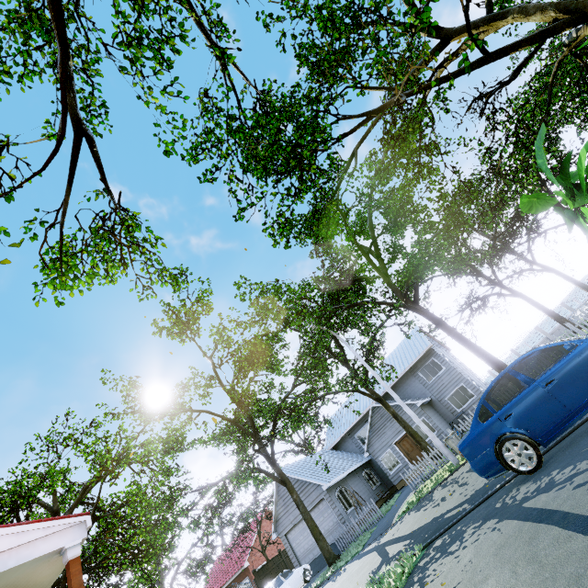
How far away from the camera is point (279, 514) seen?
23531 mm

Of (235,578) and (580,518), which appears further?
(235,578)

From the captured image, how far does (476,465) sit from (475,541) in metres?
1.55

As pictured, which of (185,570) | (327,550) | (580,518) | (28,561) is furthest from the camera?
(185,570)

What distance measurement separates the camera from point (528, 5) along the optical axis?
610cm

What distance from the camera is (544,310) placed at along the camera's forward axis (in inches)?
716

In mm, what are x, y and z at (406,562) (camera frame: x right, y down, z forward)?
(2470, 5899, 6453)

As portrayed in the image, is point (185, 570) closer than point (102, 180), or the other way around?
point (102, 180)

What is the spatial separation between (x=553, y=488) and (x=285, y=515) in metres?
24.7

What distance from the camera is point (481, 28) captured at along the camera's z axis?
6.74m

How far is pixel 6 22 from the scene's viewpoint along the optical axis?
5887mm

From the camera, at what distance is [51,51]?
20.2ft

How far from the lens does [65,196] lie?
5.13 metres

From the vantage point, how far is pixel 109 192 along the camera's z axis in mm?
5938

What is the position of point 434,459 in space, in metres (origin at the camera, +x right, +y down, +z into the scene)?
(7.88, 9.32, 16.53)

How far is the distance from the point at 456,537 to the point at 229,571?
3571 centimetres

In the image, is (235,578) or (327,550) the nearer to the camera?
(327,550)

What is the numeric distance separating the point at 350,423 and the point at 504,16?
29837mm

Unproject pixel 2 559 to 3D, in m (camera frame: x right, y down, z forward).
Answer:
(-3.68, 3.36, 3.71)

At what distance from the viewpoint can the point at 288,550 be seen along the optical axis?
22500 mm

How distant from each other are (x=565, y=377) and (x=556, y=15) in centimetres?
702

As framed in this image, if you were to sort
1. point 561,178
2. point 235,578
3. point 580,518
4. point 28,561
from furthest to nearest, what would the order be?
point 235,578 > point 28,561 > point 580,518 > point 561,178

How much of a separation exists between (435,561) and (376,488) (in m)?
24.3
